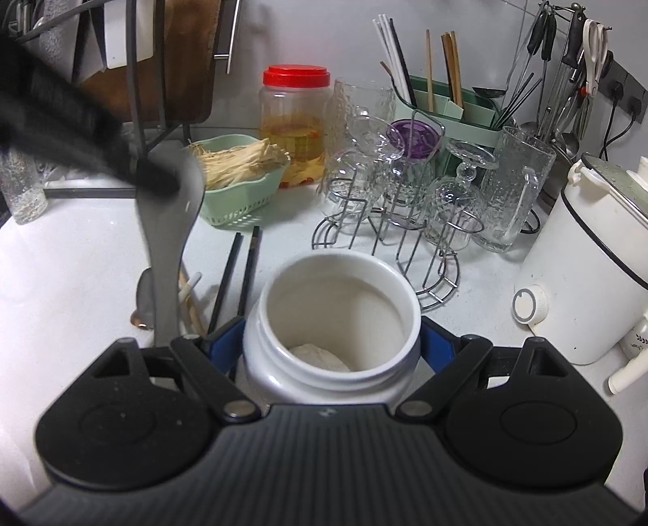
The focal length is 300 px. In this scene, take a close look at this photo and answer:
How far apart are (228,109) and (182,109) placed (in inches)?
4.02

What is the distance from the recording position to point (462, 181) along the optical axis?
0.284m

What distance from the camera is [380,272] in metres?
0.129

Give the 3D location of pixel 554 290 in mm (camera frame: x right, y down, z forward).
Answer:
(222, 42, 232)

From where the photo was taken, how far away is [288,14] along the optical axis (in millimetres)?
345

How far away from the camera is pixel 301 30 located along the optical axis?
362mm

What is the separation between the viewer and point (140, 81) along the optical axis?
326 millimetres

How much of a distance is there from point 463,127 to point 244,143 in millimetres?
301

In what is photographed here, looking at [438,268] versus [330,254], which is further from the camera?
[438,268]

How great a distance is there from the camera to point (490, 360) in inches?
3.12

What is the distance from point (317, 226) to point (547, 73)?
447 mm

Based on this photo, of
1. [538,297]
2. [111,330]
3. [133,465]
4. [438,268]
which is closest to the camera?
[133,465]

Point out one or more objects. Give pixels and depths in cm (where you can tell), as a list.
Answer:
- white speckled bench [81, 259]: 26.9 cm
- black socket strip [625, 91]
- brown wooden board [188, 68]: 34.0 cm
- pale grey wall [307, 36]: 37.0 cm
- dark metal rack [133, 88]: 26.1 cm

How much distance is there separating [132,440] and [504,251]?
0.430m

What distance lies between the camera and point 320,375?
88 millimetres

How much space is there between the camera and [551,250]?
0.241m

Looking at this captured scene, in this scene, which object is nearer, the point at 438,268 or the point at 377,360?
the point at 377,360

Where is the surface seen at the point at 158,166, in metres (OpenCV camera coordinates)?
(-0.087, -0.042, 0.131)
